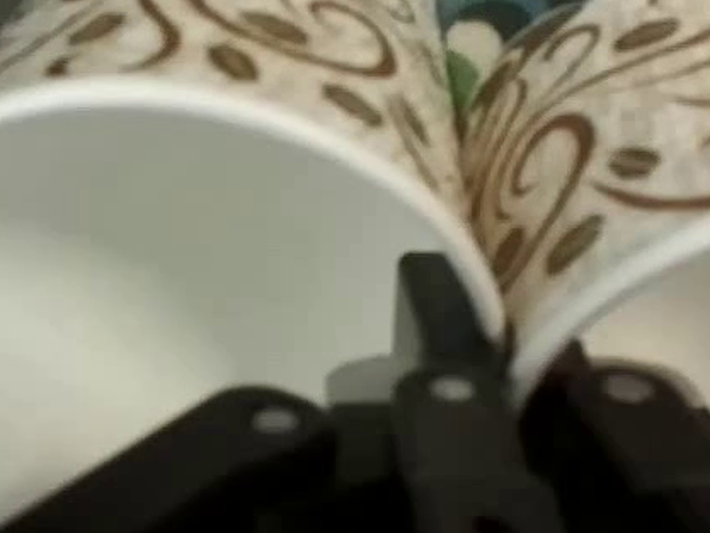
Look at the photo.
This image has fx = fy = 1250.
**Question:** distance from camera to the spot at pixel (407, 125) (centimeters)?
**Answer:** Maybe 15 cm.

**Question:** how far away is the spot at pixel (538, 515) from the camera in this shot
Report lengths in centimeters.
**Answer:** The spot at pixel (538, 515) sits about 10 cm away.

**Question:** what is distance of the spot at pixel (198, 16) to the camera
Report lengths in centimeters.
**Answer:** The depth is 15 cm.

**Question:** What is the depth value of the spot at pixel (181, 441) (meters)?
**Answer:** Its depth is about 0.12 m.

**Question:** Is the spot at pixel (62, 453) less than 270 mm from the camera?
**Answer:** yes

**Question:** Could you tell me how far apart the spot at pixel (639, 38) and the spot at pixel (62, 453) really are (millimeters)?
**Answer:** Around 103 mm.

